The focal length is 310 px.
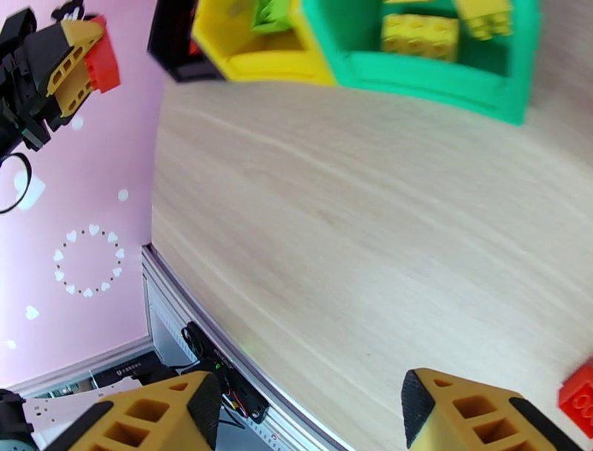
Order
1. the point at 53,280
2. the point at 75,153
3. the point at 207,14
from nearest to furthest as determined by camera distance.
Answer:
1. the point at 207,14
2. the point at 75,153
3. the point at 53,280

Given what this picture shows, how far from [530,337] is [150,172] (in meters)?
0.617

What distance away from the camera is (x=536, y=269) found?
0.511 feet

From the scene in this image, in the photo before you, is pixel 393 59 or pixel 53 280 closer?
pixel 393 59

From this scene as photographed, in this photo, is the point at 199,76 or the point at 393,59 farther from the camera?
the point at 199,76

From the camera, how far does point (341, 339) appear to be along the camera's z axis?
0.277 m

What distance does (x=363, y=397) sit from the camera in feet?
0.897

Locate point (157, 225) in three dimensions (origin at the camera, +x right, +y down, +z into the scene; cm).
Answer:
(-26.4, -1.6, 50.7)

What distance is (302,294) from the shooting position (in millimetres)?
298

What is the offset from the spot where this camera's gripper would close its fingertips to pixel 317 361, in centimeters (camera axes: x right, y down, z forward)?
(0.9, 8.3, 21.6)

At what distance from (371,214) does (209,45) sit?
0.194 meters

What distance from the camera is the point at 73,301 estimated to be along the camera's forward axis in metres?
0.508

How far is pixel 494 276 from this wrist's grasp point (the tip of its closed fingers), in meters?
0.151

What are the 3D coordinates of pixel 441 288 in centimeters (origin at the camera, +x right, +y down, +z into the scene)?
(9.6, 3.9, 20.5)

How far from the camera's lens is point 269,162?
28.9cm

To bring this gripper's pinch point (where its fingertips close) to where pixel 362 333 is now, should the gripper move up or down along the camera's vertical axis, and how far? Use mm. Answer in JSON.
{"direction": "down", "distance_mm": 37}

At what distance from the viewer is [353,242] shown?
247mm

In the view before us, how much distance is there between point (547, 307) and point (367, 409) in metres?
0.202

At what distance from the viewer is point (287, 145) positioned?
0.886 ft

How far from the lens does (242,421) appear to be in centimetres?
46.3

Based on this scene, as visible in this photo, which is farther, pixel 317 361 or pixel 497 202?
pixel 317 361

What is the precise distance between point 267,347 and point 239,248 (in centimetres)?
12.4

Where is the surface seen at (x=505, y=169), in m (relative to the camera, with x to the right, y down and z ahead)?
(0.122, -0.040, 0.159)

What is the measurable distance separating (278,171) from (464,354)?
0.735 ft

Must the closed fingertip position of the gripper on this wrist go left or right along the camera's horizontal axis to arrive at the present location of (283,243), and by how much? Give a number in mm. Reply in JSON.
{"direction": "left", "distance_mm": 25}

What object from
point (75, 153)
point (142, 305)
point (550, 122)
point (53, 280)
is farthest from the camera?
point (142, 305)

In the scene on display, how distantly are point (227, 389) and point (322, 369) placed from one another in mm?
209
